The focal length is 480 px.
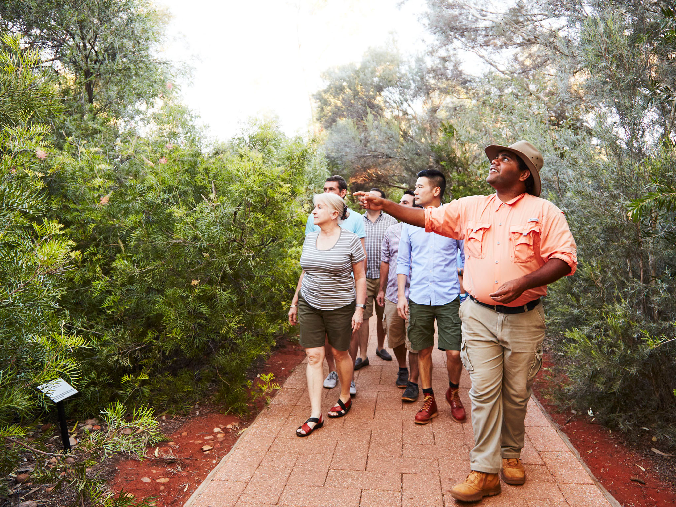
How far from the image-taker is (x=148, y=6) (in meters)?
8.44

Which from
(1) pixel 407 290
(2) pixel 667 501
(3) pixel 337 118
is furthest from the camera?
(3) pixel 337 118

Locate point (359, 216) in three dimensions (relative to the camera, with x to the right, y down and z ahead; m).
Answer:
(0.25, -0.41, 5.34)

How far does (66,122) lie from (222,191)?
331cm

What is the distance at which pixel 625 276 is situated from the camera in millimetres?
4113

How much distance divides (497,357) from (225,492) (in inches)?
80.4

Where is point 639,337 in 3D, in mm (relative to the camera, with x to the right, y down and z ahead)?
(2378, 661, 3764)

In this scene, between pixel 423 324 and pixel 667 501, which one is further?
pixel 423 324

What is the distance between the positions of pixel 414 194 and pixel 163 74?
20.2 feet

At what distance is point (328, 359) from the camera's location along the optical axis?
5.25 m

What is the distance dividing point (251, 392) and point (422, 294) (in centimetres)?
194

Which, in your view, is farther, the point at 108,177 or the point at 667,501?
the point at 108,177

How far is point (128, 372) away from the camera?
437 centimetres

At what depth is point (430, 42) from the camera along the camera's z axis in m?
15.6

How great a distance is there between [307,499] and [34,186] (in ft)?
8.21

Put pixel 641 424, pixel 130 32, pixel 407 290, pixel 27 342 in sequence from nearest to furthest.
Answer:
pixel 27 342 → pixel 641 424 → pixel 407 290 → pixel 130 32

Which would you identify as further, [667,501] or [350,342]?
[350,342]

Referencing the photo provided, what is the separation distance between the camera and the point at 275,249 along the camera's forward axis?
4.70m

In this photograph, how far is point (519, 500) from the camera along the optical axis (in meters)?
3.10

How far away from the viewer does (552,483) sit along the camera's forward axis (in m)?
3.27

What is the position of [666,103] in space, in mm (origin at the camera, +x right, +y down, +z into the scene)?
(2830, -1295, 4105)

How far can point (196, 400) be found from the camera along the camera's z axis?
473cm

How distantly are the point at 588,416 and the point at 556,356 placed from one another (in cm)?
166
